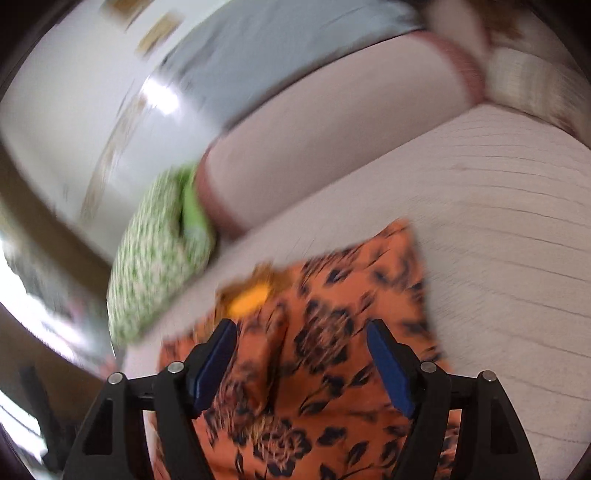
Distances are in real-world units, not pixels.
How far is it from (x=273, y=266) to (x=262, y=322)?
11.5 centimetres

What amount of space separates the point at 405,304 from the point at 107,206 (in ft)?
4.009

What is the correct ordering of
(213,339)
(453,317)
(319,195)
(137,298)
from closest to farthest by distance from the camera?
(213,339), (453,317), (319,195), (137,298)

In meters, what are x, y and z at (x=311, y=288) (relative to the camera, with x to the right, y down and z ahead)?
(0.013, 0.031, 0.242)

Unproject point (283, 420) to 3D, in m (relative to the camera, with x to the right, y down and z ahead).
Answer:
(-0.014, 0.149, 0.171)

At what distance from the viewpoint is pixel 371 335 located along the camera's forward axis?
4.12 inches

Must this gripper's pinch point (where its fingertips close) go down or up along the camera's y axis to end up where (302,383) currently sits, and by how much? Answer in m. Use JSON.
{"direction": "down", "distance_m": 0.076}

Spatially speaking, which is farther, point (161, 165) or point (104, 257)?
point (104, 257)

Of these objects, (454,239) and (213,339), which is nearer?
(213,339)

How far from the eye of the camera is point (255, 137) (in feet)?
1.342

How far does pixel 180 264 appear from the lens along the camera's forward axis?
442 millimetres

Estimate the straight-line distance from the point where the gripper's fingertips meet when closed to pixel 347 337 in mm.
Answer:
75

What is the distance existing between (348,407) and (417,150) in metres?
0.378

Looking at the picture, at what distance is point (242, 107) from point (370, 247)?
483mm

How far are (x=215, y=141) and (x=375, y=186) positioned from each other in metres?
0.411

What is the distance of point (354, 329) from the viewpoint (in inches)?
7.25

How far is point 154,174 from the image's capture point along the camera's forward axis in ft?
2.333

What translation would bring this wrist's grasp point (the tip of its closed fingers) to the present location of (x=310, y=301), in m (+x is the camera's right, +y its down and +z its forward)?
(0.011, 0.007, 0.104)

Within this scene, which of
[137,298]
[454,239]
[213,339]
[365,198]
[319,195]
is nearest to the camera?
[213,339]

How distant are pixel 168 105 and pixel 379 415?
2.946ft

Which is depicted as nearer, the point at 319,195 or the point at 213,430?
the point at 213,430

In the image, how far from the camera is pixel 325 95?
34.7cm

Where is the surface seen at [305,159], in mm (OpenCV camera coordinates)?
(12, -194, 409)

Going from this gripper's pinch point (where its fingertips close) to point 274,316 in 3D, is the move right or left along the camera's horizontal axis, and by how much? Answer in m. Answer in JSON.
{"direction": "left", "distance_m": 0.028}

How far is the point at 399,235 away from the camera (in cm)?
19.7

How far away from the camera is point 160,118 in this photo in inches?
21.96

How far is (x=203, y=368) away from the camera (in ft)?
0.232
